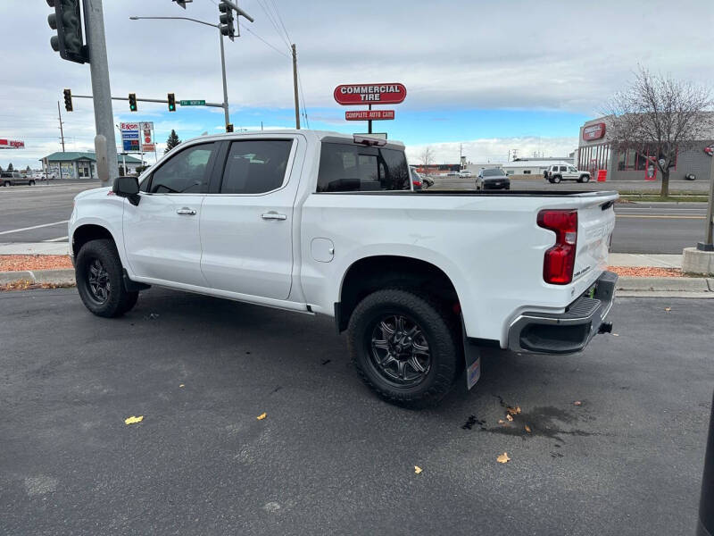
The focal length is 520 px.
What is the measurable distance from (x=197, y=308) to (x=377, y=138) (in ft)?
9.91

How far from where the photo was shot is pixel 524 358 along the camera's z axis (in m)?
4.73

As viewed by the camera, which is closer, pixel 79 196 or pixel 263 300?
pixel 263 300

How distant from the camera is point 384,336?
3.75m

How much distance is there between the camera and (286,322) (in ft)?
19.1

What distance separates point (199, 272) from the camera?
4750 millimetres

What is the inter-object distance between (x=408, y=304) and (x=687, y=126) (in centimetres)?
3231

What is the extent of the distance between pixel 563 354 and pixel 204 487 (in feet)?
7.02

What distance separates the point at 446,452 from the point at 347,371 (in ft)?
4.68

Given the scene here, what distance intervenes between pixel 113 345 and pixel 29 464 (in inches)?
81.3

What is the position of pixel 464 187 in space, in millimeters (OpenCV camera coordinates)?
(8794, -6604, 42688)

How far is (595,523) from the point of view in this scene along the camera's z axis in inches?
99.0

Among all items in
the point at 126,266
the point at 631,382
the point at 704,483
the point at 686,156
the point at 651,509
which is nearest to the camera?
the point at 704,483

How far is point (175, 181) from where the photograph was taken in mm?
4977

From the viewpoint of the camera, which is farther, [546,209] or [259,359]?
[259,359]

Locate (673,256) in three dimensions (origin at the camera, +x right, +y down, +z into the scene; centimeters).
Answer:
(565, -20, 933)

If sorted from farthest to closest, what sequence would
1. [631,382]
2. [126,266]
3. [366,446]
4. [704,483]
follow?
1. [126,266]
2. [631,382]
3. [366,446]
4. [704,483]

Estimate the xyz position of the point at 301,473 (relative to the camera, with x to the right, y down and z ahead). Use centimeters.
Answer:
(-31, 115, 293)

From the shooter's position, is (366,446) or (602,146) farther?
(602,146)

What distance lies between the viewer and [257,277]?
14.2 feet

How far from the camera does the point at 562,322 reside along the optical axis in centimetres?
298

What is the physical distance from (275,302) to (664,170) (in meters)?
31.5

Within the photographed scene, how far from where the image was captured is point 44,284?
7.64 m
